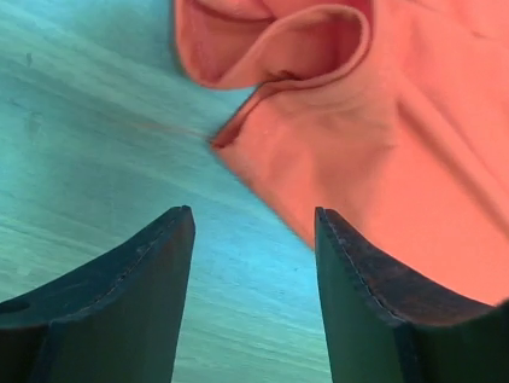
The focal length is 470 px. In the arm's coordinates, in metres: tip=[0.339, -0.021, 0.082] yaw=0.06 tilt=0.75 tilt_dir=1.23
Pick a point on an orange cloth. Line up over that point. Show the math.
Orange cloth: at (440, 29)
Going straight down, the gripper lands at: (206, 172)
Error right in the picture ≈ 0.121 m
Error up in the picture ≈ 0.063 m
Picture right, in the arm's axes = (cos(yaw), sin(yaw)) = (cos(0.06), sin(0.06)) = (0.998, 0.060)
Picture up, in the arm's axes = (-sin(yaw), cos(yaw)) = (-0.060, 0.998)
Move = error right · picture right + error up · picture up = 0.121 · (0.998, 0.060) + 0.063 · (-0.060, 0.998) = (0.117, 0.070) m
Target = tip + move = (0.339, -0.021) + (0.117, 0.070) = (0.456, 0.049) m
Length of the move = √(0.117² + 0.070²) = 0.136 m
Lined up to begin with (within 0.02 m)? 0.136 ≥ 0.02, so no
